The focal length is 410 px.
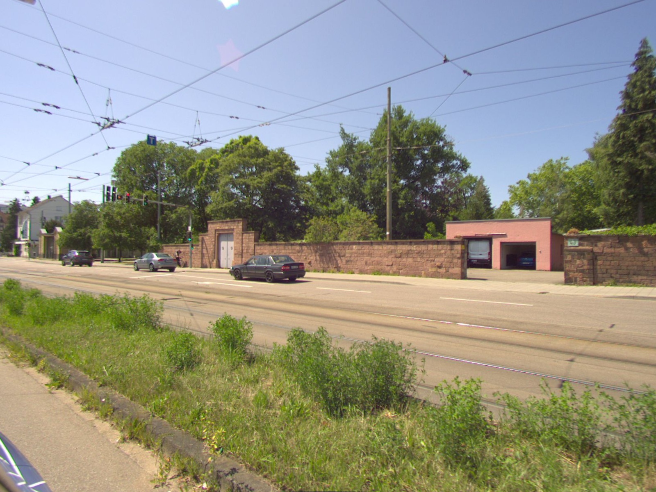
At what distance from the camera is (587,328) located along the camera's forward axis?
8.39 meters

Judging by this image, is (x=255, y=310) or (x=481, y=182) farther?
(x=481, y=182)

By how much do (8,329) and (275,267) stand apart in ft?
45.2

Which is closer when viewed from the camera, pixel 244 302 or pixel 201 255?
pixel 244 302

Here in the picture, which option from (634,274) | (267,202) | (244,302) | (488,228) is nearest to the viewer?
(244,302)

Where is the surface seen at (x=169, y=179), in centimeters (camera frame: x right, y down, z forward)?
(-1667, -677, 4298)

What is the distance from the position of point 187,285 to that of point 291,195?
1995 cm

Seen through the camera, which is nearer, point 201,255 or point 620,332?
point 620,332

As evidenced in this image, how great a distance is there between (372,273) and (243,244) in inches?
482

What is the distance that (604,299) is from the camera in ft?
42.0

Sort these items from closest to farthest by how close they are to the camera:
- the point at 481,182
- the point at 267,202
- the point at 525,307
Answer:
the point at 525,307, the point at 267,202, the point at 481,182

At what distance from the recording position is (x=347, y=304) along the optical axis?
12.6m

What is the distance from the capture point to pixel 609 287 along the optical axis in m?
15.4

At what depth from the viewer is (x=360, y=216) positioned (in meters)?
26.7

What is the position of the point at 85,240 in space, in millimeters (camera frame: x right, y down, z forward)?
(-36625, -782, 61805)

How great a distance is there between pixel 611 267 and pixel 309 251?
16418 mm

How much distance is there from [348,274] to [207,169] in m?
25.9

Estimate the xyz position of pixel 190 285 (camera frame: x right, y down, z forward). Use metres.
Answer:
(-7.16, 1.97, 21.19)

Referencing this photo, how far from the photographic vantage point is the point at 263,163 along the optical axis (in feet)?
128

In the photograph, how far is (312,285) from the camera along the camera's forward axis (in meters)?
19.8

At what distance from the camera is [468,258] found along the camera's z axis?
2057cm

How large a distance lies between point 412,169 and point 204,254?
2159 centimetres

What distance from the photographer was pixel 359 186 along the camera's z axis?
143ft
